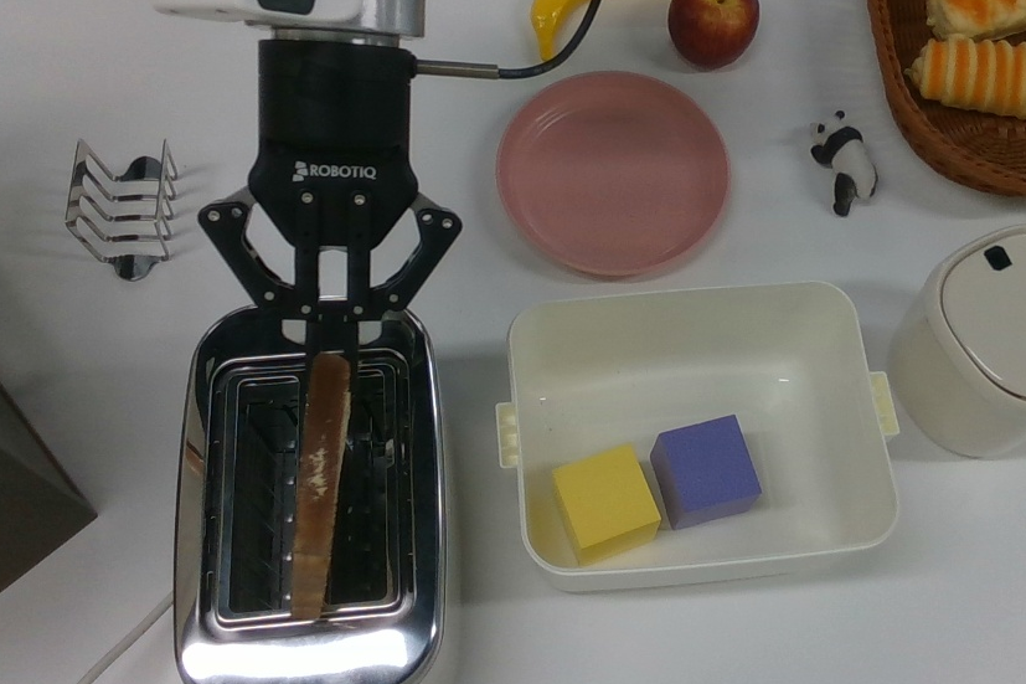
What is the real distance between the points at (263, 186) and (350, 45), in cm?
8.8
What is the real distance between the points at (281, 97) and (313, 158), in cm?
3.6
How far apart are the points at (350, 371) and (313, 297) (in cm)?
4.3
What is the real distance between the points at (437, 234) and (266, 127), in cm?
9.9
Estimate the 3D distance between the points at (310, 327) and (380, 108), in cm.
11.7
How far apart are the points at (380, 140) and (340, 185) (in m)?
0.035
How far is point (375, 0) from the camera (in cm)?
52.0
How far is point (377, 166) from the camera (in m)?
0.559
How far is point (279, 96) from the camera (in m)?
0.531
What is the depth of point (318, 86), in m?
0.525
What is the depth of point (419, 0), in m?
0.545
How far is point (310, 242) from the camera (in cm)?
55.2
